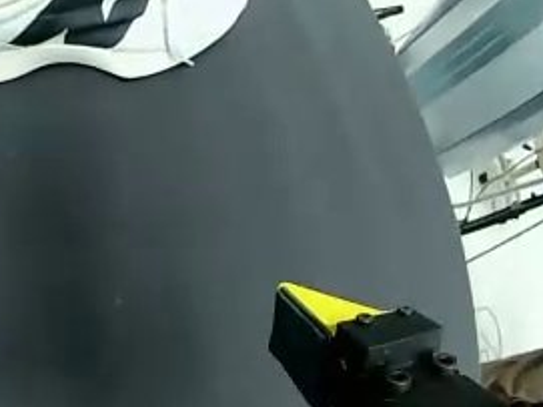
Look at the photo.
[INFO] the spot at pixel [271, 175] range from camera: 13.8 in
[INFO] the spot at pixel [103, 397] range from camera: 9.6 in
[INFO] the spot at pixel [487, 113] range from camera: 28.3 in
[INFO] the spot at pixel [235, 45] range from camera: 14.6 in
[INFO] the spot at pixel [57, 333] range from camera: 9.4 in
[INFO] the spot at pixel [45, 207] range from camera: 9.9 in
